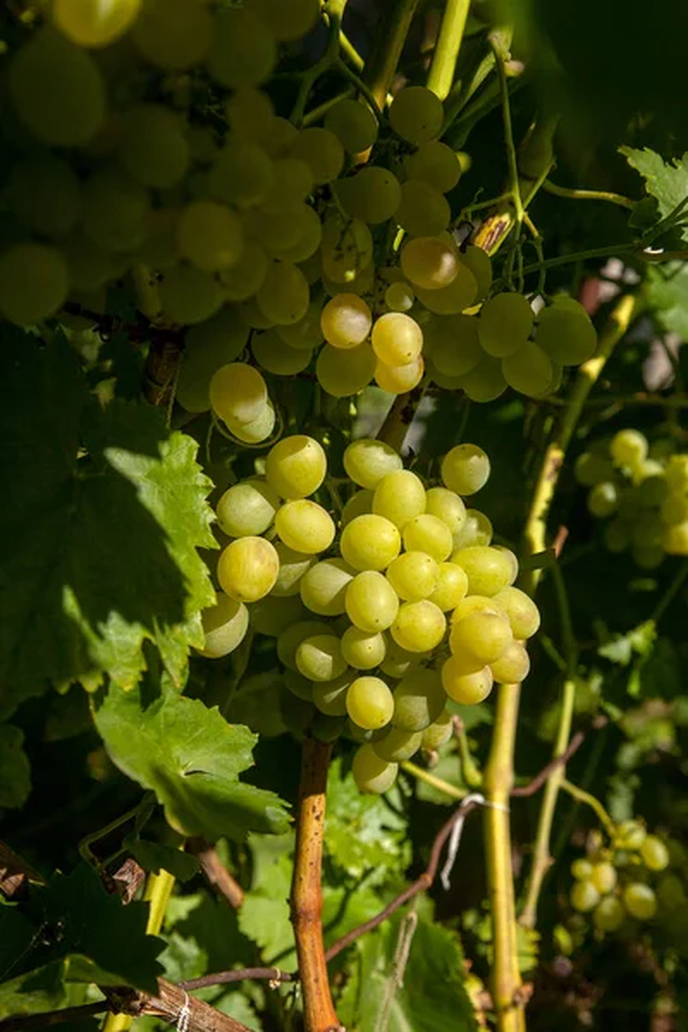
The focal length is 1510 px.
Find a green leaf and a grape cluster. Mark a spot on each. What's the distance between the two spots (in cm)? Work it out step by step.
Green leaf: at (188, 762), depth ≈ 46.1 cm
Grape cluster: at (372, 595), depth ≈ 45.4 cm
Gap across the image ≈ 7.6 cm
Depth gap = 46.1 − 45.4 = 0.7 cm
Total distance = √(gap across the image² + depth gap²) = √(7.6² + 0.7²) = 7.6 cm
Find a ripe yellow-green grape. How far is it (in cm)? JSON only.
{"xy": [248, 568], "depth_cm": 44.6}
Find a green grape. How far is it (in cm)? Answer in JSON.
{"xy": [57, 90], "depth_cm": 34.2}
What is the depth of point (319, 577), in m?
0.467
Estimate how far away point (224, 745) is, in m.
0.469
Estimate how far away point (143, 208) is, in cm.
36.5
